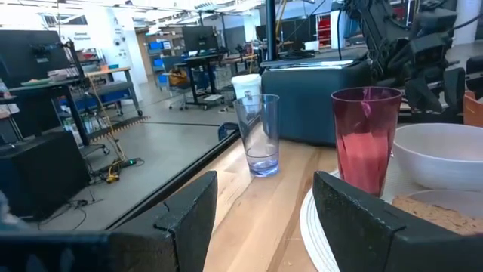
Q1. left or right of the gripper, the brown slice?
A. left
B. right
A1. B

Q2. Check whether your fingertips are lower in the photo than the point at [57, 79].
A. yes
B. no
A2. A

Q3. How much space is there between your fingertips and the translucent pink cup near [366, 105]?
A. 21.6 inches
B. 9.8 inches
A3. B

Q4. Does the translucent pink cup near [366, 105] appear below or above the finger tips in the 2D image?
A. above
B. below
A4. A

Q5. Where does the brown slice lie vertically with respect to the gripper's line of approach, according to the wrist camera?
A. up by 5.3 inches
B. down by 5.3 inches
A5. B

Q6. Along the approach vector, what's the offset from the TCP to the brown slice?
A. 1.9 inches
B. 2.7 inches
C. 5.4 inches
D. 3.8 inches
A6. C

